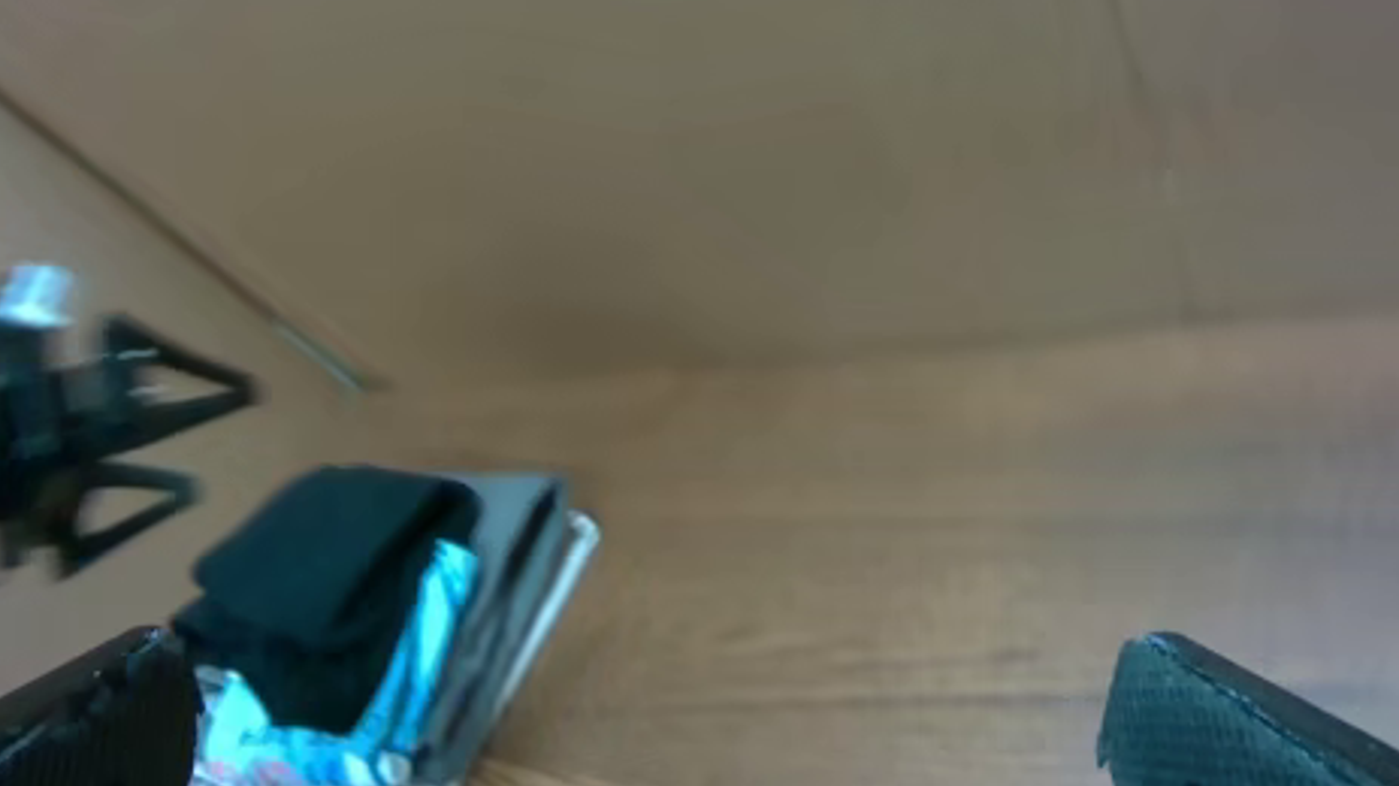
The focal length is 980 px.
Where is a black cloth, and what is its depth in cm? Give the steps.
Position in the image: (312, 578)
Edges: (250, 685), (380, 470)
Size in pixels = √((380 − 250)² + (685 − 470)²) = 251 px
Real size ≈ 18.4 cm
Depth = focal length × real size / size in pixels = 980 × 18.4 / 251 = 71.8 cm
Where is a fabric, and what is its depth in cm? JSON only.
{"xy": [285, 754], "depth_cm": 69.0}
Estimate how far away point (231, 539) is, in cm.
82.9
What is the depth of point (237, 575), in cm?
79.0
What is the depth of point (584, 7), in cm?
62.5
